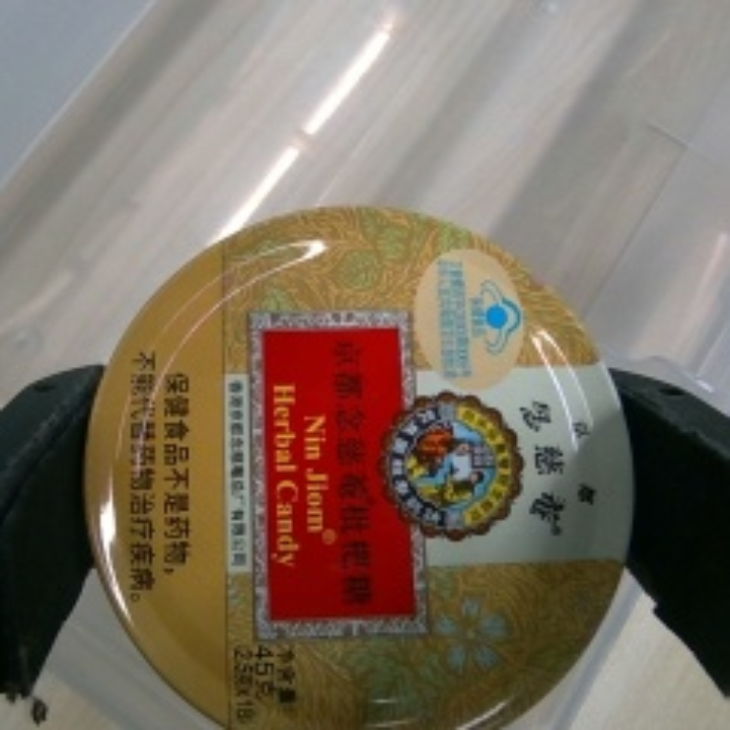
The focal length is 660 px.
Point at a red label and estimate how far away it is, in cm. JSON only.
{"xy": [336, 533], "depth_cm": 7.8}
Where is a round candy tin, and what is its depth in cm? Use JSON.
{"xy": [363, 491], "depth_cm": 7.9}
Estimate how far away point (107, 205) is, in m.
0.23
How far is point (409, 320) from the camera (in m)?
0.08
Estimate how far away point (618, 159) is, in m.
0.23
